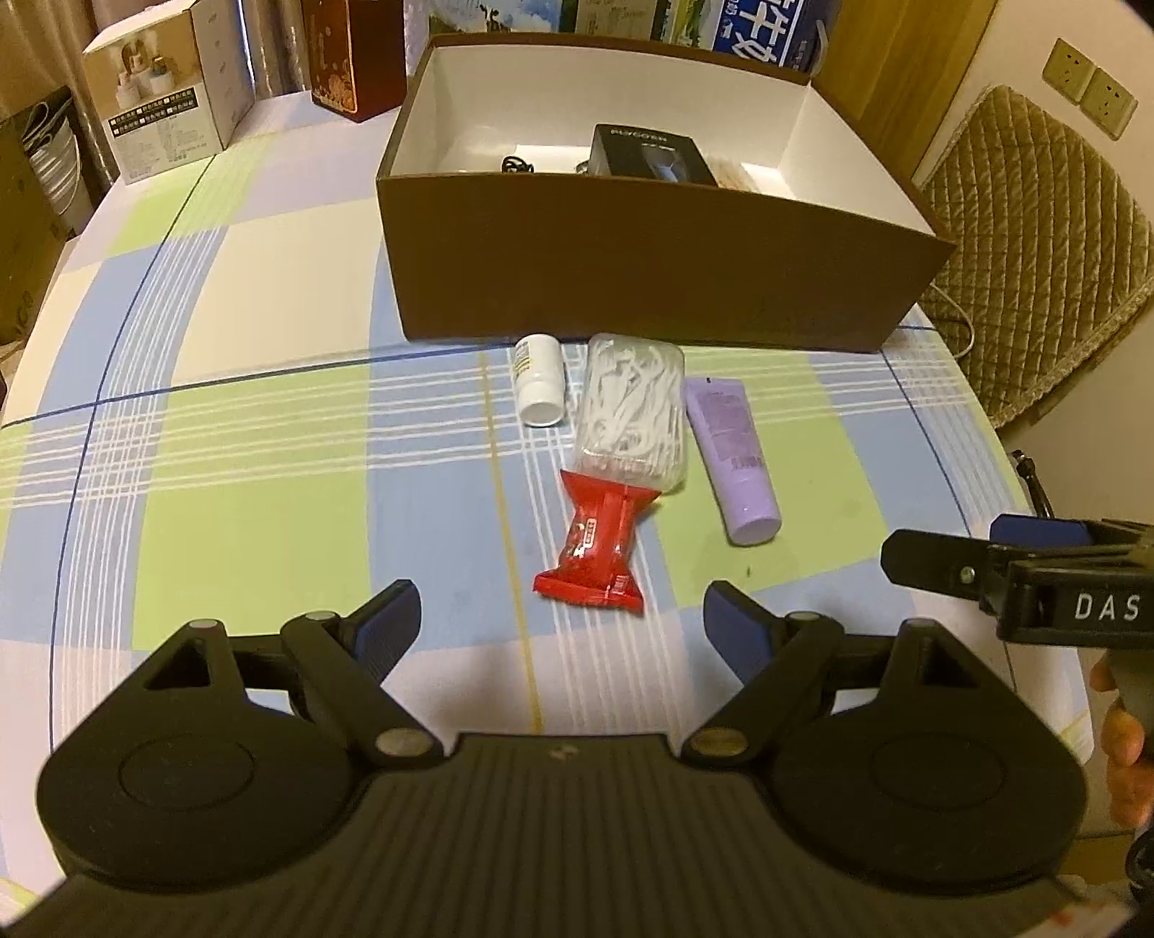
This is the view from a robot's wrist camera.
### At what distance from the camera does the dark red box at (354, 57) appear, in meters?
0.381 meters

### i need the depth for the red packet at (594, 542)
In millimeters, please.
239 millimeters

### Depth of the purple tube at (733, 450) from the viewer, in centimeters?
27.7 centimeters

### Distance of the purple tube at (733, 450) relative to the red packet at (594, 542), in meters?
0.095 meters

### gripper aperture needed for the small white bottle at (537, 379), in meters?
0.027 meters

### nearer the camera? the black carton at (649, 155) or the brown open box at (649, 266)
The brown open box

